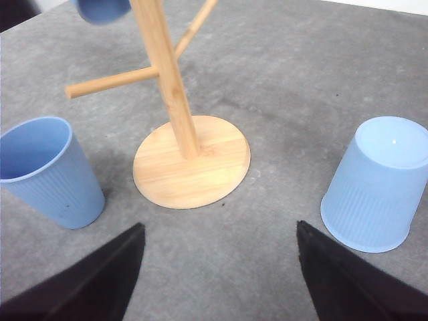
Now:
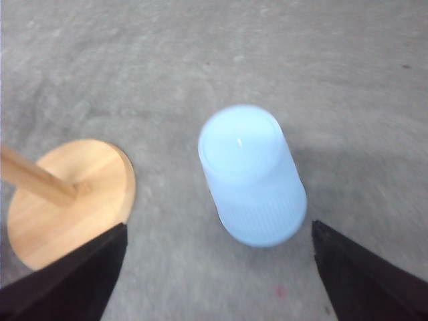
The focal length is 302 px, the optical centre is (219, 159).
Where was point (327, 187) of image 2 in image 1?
out of view
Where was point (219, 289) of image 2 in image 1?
hidden
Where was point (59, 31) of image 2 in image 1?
[211, 35]
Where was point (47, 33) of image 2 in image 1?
[201, 34]
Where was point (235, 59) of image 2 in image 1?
[364, 99]
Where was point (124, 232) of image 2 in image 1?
on the gripper
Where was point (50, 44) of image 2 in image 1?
[201, 43]
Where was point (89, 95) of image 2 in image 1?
[224, 88]
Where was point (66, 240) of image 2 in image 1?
[182, 184]
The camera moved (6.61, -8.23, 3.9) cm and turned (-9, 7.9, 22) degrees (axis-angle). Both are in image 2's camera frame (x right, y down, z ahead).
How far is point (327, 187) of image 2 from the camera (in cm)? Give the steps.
In image 1: out of view, so can't triangulate
Estimated depth ≈ 28.0 cm
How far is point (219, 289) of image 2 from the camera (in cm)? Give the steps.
In image 1: hidden, so can't triangulate
Estimated depth ≈ 26.1 cm
